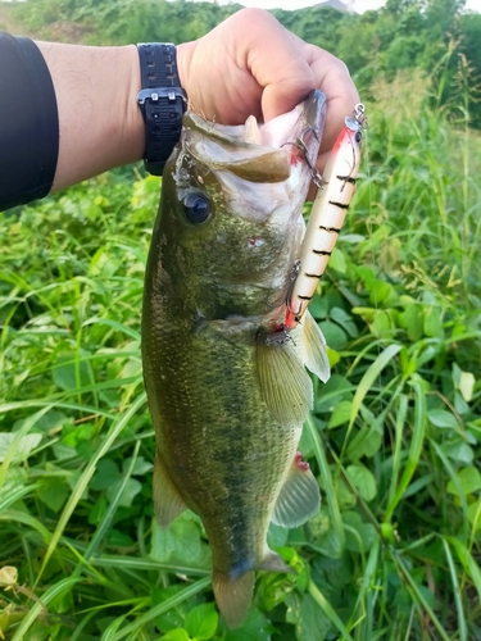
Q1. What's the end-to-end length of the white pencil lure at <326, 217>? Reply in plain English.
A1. 9.8 cm or so.

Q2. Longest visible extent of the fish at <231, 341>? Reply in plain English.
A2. Maybe 23.1 cm.

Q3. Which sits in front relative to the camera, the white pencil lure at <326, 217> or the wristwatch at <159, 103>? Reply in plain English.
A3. The white pencil lure, it seems.

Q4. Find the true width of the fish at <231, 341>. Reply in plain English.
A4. Something like 8.4 cm.

